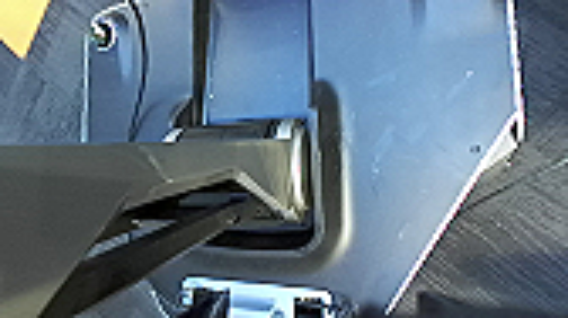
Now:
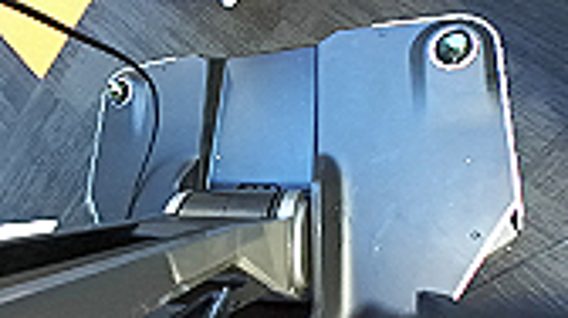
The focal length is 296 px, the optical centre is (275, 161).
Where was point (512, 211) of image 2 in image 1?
[512, 122]
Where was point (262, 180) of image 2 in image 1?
[258, 115]
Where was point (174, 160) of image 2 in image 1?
[166, 101]
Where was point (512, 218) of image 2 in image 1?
[512, 129]
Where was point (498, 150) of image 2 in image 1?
[501, 59]
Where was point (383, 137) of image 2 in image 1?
[381, 57]
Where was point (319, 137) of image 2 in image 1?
[315, 62]
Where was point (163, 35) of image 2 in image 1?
out of view
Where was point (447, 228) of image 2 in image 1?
[447, 145]
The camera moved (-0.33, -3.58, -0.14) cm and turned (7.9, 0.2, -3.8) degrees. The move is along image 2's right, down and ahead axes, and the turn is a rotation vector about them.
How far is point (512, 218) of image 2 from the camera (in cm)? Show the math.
In image 1: (512, 129)
Lens distortion: small
Corrected for the turn = (512, 129) rotated by (-7.9, -0.2, 3.8) degrees = (510, 186)
Shift in y = 186 - 218 = -32 px
Pixels from centre = 186 - 161 = 25 px
Depth = (focal length × move down - pixels from centre × move ahead) / shift = (296 × (-3.58) - 25 × (-0.14)) / (-32) = (-1059.68 - (-3.5)) / (-32) = -1056.18 / (-32) = 33.0 cm
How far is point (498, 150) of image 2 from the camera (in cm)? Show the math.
In image 1: (501, 59)
Lens distortion: small
Corrected for the turn = (501, 59) rotated by (-7.9, -0.2, 3.8) degrees = (497, 117)
Shift in y = 117 - 150 = -33 px
Pixels from centre = 117 - 161 = -44 px
Depth = (focal length × move down - pixels from centre × move ahead) / shift = (296 × (-3.58) - (-44) × (-0.14)) / (-33) = (-1059.68 - 6.16) / (-33) = -1065.84 / (-33) = 32.3 cm
